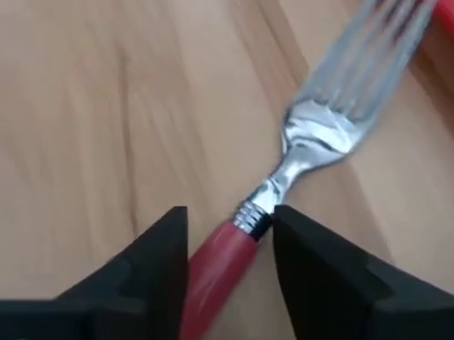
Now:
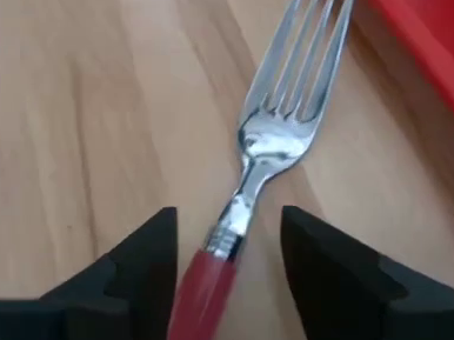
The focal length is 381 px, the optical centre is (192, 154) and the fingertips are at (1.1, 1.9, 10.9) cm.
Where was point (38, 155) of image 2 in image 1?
[79, 137]
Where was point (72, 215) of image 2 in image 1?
[113, 199]
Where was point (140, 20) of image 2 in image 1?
[191, 16]
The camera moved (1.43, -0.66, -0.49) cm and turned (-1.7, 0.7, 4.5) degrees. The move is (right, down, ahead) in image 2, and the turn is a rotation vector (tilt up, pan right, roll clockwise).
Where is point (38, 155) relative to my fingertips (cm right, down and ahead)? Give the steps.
Same point in image 1: (79, 137)
Lens distortion: small
Corrected for the turn = (79, 137) rotated by (1.7, -0.7, -4.5) degrees = (72, 135)
Disparity in x = 72 − 38 = 34 px
Pixels from centre = 72 − 192 = -120 px
Depth = (focal length × move right − pixels from centre × move ahead) / disparity = (381 × 1.43 − (-120) × (-0.49)) / 34 = (544.83 − 58.8) / 34 = 486.03 / 34 = 14.3 cm
Right of the camera = (x − centre x) × depth / focal length = (38 − 192) × 14.3 / 381 = -5.8 cm
Down from the camera = (y − centre y) × depth / focal length = (155 − 154) × 14.3 / 381 = 0.0 cm
From the fingertips = (right, down, depth) − fingertips = (-5.8, 0.0, 14.3) − (1.1, 1.9, 10.9) = (-6.9, -1.9, 3.4) cm
Between the fingers? no
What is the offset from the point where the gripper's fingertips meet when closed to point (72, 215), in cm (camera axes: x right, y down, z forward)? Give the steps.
Same point in image 1: (113, 199)
Lens distortion: small
Corrected for the turn = (113, 199) rotated by (1.7, -0.7, -4.5) degrees = (112, 194)
Disparity in x = 112 − 72 = 40 px
Pixels from centre = 112 − 192 = -80 px
Depth = (focal length × move right − pixels from centre × move ahead) / disparity = (381 × 1.43 − (-80) × (-0.49)) / 40 = (544.83 − 39.2) / 40 = 505.63 / 40 = 12.6 cm
Right of the camera = (x − centre x) × depth / focal length = (72 − 192) × 12.6 / 381 = -4.0 cm
Down from the camera = (y − centre y) × depth / focal length = (215 − 154) × 12.6 / 381 = 2.0 cm
From the fingertips = (right, down, depth) − fingertips = (-4.0, 2.0, 12.6) − (1.1, 1.9, 10.9) = (-5.1, 0.1, 1.7) cm
Between the fingers? no
